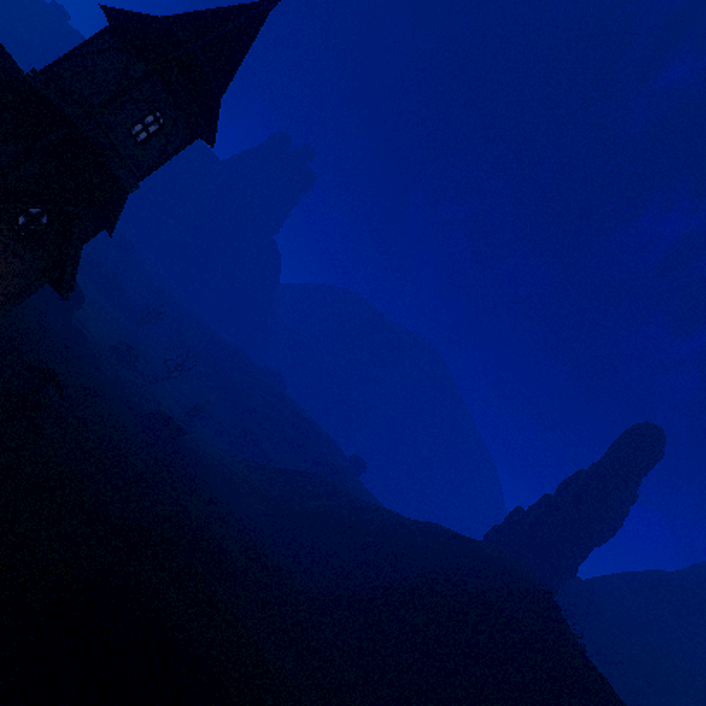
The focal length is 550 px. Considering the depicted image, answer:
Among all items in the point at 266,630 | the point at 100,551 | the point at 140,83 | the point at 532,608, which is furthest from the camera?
the point at 532,608

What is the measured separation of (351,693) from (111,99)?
27.8 meters

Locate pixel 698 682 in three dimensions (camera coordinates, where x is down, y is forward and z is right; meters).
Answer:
(39.84, 58.18, 41.63)

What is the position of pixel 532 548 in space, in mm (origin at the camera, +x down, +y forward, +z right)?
(24045, 63362, 22106)

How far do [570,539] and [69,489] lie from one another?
57.7m

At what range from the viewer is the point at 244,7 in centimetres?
2502

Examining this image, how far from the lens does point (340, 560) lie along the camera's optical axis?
4736 centimetres

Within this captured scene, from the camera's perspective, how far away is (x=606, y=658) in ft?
206

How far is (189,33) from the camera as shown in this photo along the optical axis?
23578 mm

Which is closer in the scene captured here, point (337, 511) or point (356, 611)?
point (356, 611)

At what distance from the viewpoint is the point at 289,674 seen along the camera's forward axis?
928 inches

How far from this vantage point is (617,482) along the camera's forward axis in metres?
65.0

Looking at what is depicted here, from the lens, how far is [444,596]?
3713 cm

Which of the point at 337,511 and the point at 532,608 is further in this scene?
the point at 337,511

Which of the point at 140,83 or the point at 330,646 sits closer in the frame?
the point at 140,83

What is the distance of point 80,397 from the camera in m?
36.4

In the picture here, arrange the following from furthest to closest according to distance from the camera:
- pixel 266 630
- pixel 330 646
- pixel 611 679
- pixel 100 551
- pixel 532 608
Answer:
pixel 611 679
pixel 532 608
pixel 330 646
pixel 266 630
pixel 100 551

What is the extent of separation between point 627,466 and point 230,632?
60126 mm

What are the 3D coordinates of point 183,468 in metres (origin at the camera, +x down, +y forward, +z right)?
(9.62, 46.05, -13.33)

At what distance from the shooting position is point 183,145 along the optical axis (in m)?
24.7

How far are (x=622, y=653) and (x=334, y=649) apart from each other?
5253 cm

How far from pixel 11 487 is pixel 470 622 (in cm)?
2807

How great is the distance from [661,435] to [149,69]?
70123mm
